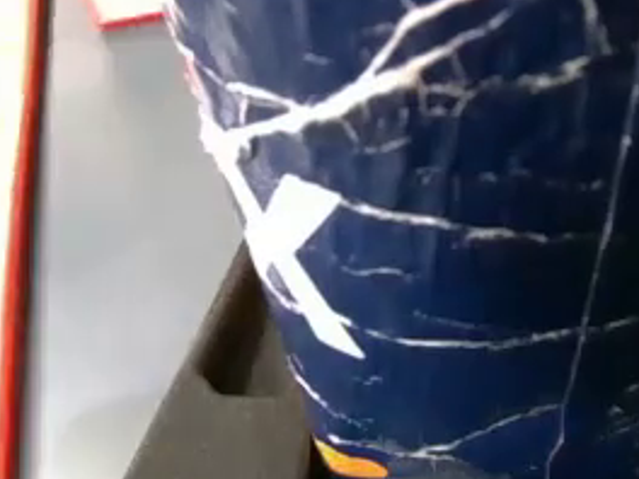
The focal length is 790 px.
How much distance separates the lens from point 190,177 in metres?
0.306

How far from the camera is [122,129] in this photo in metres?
0.325

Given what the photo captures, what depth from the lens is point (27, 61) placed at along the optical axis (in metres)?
0.347

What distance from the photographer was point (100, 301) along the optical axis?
0.274 meters

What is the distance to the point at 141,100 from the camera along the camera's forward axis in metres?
0.336

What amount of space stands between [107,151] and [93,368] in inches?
3.80

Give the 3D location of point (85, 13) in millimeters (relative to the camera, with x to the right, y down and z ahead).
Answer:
(-107, -106, 373)

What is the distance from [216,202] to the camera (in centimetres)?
29.7

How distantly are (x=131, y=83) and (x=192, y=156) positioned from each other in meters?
0.054

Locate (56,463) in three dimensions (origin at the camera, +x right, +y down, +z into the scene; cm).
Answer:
(-7.4, 6.3, 23.9)

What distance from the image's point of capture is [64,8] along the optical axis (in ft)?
1.233

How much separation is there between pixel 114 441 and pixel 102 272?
64 millimetres

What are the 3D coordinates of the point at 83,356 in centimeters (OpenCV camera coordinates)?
(-7.3, 3.6, 26.1)

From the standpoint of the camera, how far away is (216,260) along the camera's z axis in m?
0.279

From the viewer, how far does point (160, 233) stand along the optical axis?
0.952 ft
